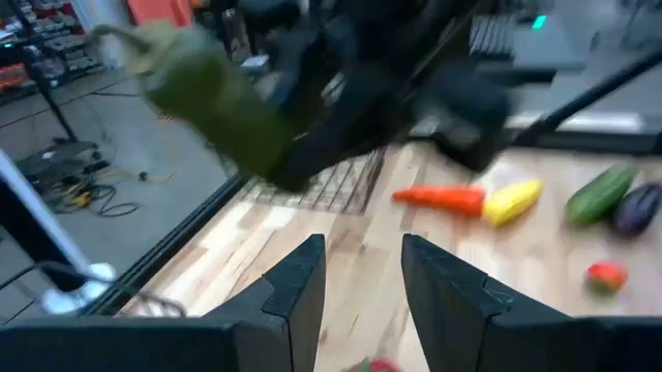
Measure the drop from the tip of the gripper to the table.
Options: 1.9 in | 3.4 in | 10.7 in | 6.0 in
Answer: 10.7 in
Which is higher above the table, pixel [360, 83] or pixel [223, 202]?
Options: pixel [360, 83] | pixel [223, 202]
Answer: pixel [360, 83]
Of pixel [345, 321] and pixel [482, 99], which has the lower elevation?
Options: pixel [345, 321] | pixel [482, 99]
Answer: pixel [345, 321]
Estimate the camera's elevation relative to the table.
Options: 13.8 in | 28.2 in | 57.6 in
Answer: 13.8 in
